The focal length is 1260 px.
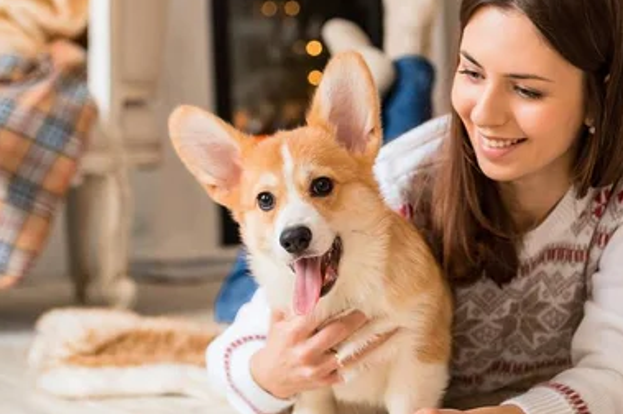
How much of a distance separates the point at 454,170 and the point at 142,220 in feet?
9.24

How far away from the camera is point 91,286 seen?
307 cm

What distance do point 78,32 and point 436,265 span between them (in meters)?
1.97

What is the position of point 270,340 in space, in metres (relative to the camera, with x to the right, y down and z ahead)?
(-0.05, 0.15, 1.42)

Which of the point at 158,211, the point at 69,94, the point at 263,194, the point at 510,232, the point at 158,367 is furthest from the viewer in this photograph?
the point at 158,211

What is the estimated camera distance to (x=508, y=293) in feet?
5.14

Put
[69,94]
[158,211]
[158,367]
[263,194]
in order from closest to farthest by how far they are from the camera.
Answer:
[263,194]
[158,367]
[69,94]
[158,211]

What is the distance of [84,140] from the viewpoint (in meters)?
2.84

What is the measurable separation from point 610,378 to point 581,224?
0.65ft

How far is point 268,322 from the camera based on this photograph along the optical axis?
1.49m

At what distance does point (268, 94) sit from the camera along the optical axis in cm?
433

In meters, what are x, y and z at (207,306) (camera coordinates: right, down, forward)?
(-0.26, 0.25, 3.14)

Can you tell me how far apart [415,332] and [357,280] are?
0.09 meters

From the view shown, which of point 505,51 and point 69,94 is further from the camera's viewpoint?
point 69,94

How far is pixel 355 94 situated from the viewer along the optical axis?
4.51ft

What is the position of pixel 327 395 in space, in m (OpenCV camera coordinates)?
(0.02, 0.22, 1.48)

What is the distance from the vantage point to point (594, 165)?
147 centimetres

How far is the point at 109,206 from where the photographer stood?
300cm

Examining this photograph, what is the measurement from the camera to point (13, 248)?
8.88ft

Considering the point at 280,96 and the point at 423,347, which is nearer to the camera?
the point at 423,347

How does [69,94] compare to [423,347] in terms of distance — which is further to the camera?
[69,94]

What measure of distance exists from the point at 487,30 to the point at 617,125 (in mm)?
191

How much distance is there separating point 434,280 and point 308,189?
217 millimetres
